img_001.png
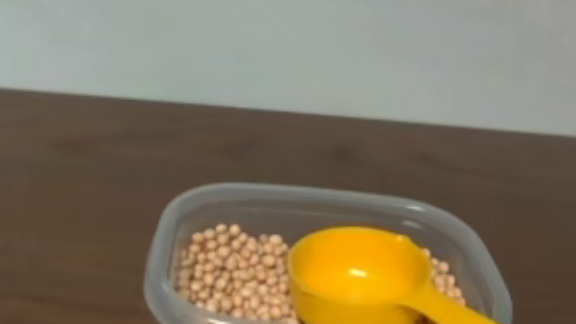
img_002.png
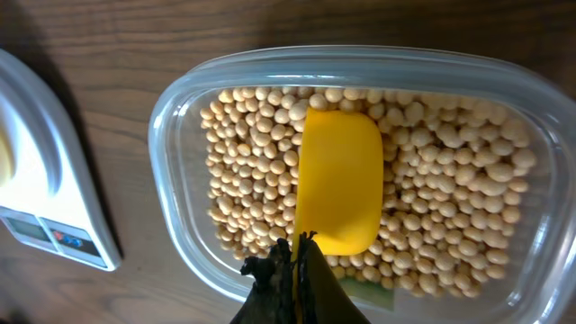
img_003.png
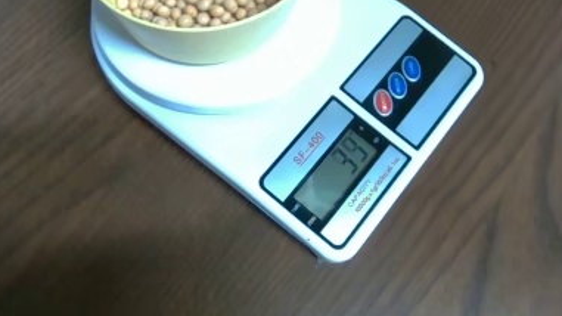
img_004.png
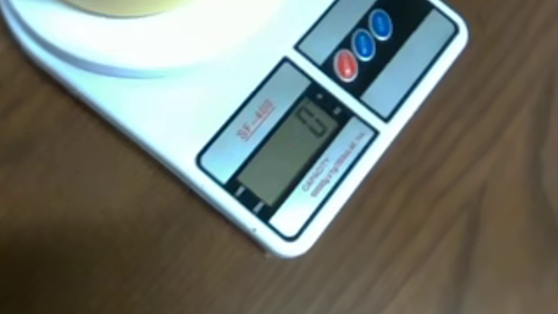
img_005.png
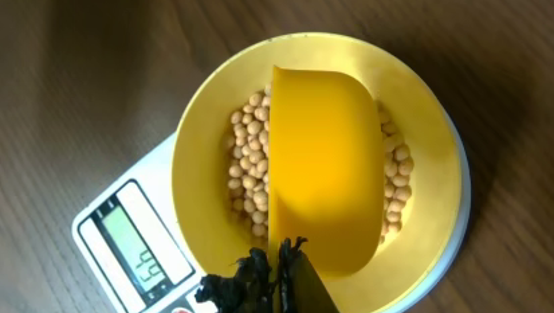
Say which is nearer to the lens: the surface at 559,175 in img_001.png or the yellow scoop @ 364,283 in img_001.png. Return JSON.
{"result": "yellow scoop @ 364,283 in img_001.png"}
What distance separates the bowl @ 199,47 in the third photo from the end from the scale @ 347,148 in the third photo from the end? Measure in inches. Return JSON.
{"result_in": 3.7}
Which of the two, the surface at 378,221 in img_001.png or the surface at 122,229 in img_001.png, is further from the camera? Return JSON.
{"result": "surface at 122,229 in img_001.png"}
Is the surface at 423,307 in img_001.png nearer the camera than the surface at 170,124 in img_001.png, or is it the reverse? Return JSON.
{"result": "surface at 423,307 in img_001.png"}
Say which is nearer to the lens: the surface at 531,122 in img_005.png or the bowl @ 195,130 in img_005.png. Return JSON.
{"result": "bowl @ 195,130 in img_005.png"}
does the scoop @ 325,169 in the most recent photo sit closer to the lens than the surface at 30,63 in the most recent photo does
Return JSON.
{"result": true}
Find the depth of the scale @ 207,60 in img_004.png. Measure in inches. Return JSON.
{"result_in": 9.9}
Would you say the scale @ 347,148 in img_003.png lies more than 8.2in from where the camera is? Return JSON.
{"result": true}
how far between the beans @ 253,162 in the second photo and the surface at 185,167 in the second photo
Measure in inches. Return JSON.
{"result_in": 1.3}
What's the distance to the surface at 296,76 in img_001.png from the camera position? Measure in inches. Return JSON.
{"result_in": 24.1}
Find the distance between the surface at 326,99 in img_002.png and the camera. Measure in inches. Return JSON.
{"result_in": 4.6}
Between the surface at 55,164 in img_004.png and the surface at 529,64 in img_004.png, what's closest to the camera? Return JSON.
{"result": "surface at 55,164 in img_004.png"}
